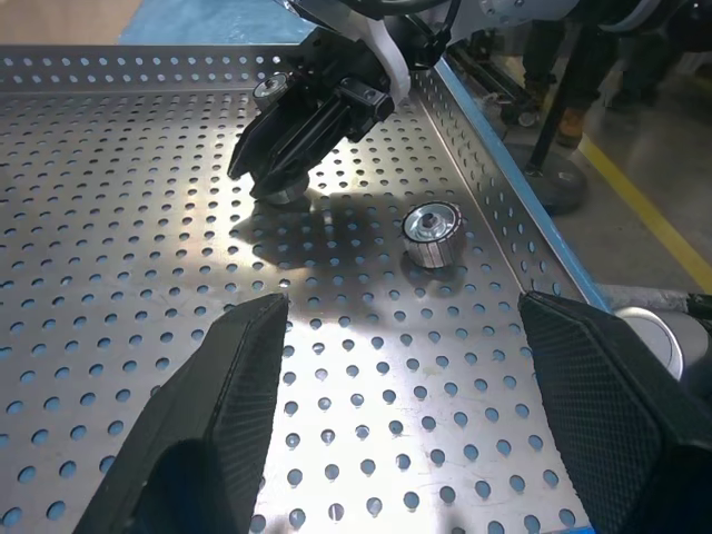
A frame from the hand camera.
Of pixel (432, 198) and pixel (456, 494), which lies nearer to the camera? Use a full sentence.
When pixel (432, 198) and pixel (456, 494) are compared by distance to the camera, the closer is pixel (456, 494).
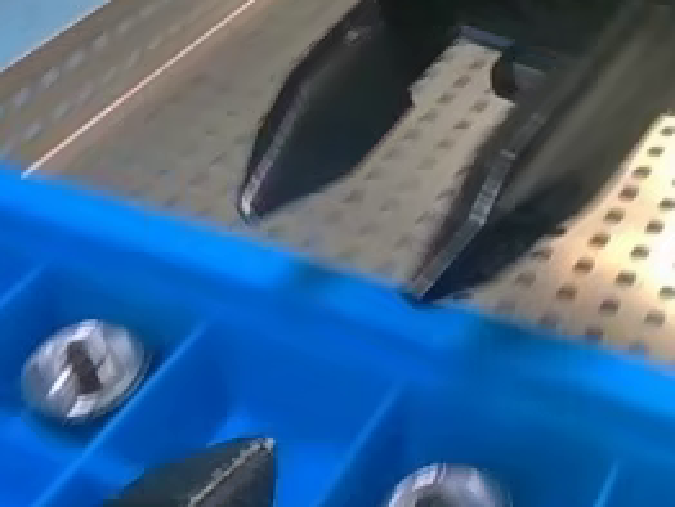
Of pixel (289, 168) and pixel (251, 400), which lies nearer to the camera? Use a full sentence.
When pixel (289, 168) and pixel (251, 400) are compared by distance to the camera, the closer is pixel (289, 168).
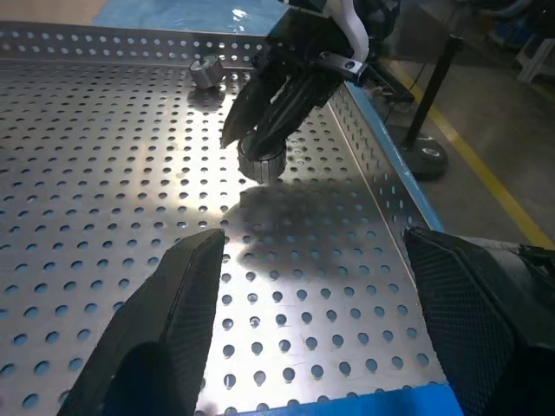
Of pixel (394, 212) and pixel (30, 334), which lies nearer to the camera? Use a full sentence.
When pixel (394, 212) and pixel (30, 334) are compared by distance to the camera, the closer is pixel (30, 334).
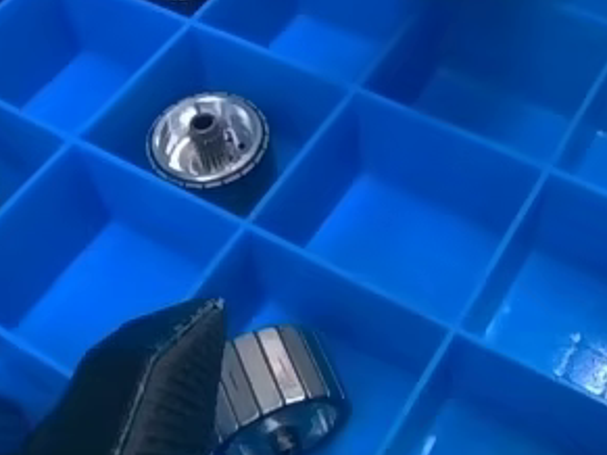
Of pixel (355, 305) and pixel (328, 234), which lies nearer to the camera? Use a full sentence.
When pixel (355, 305) and pixel (328, 234) are compared by distance to the camera, the closer is pixel (355, 305).
